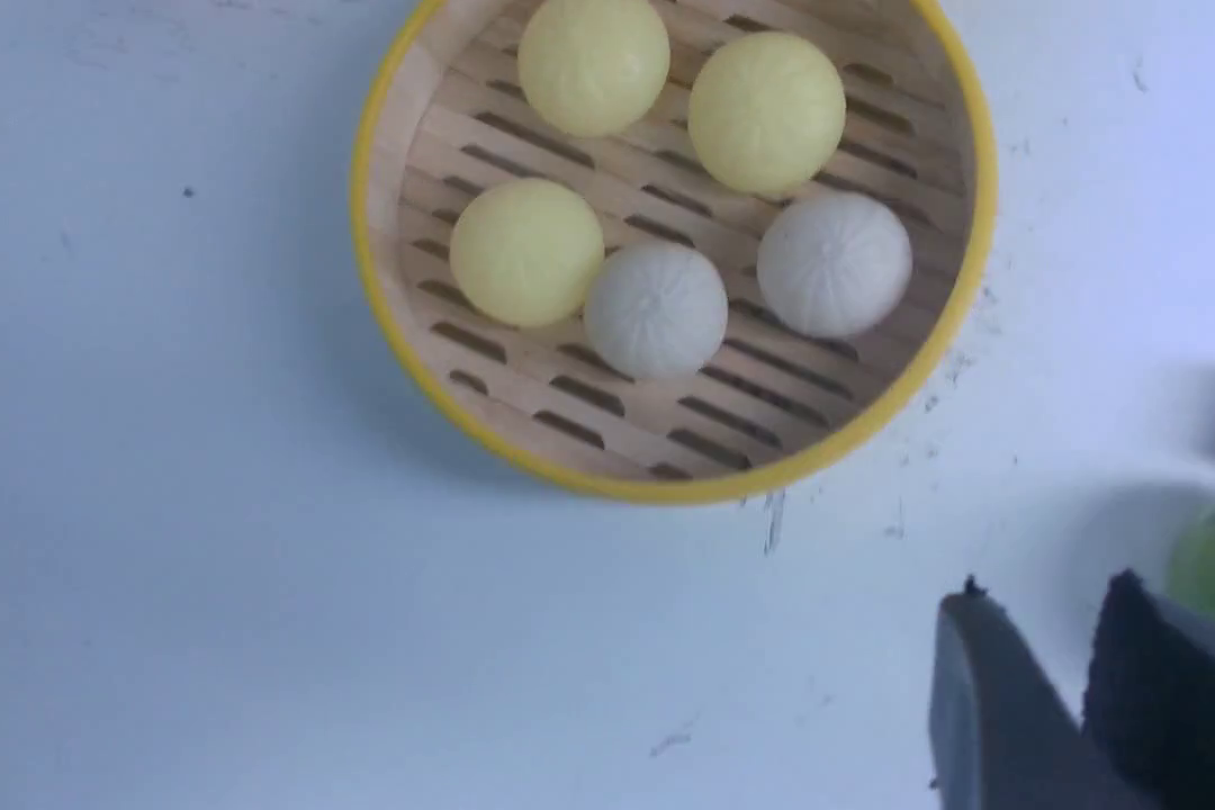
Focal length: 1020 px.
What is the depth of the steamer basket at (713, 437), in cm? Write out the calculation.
Physical size: about 21.9 cm
Opposite edges: (358, 251), (987, 251)
Size in pixels = 987 - 358 = 629 px
Depth = focal length * physical size / size in pixels = 1020 * 21.9 / 629 = 35.5 cm
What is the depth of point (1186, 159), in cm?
38.5
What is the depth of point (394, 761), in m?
0.42
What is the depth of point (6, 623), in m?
0.47
